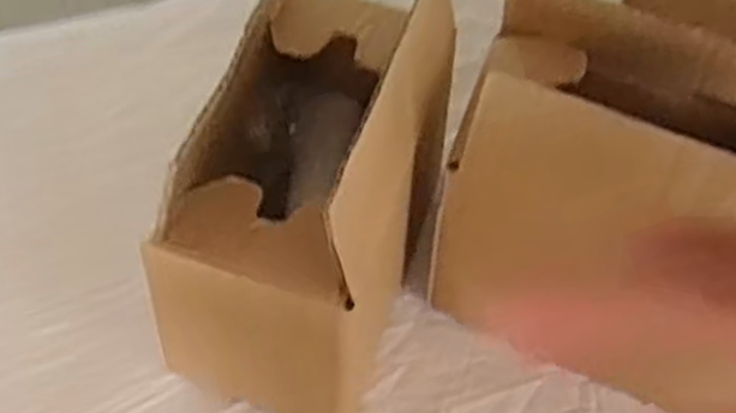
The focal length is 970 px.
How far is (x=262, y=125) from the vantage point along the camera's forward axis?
0.497 metres

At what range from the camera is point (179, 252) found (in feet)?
1.316

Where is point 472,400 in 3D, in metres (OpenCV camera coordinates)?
(0.052, 0.097, 0.483)

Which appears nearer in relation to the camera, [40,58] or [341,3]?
[341,3]

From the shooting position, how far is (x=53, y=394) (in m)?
0.486

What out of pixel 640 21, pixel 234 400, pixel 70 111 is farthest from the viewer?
pixel 70 111

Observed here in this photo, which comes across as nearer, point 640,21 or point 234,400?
point 640,21

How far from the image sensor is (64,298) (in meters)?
0.527

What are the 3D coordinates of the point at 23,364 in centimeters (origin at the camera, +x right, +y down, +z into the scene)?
(-17.7, 8.1, 49.7)

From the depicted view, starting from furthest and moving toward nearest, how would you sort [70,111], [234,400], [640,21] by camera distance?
[70,111]
[234,400]
[640,21]

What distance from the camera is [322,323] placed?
40.0 cm

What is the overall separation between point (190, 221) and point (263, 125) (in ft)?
0.333

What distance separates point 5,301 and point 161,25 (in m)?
0.230

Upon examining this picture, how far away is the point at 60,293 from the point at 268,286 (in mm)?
183

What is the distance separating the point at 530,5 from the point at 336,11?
0.339 feet

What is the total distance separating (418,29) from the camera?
0.428 meters

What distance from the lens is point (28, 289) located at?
0.529m

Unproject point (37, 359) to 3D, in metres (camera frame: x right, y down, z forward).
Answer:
(-0.170, 0.079, 0.500)

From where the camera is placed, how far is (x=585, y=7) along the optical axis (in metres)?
0.439

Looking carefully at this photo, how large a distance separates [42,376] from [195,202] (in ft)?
0.482

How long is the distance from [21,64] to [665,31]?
1.343ft

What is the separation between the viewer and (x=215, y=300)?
40.8 cm
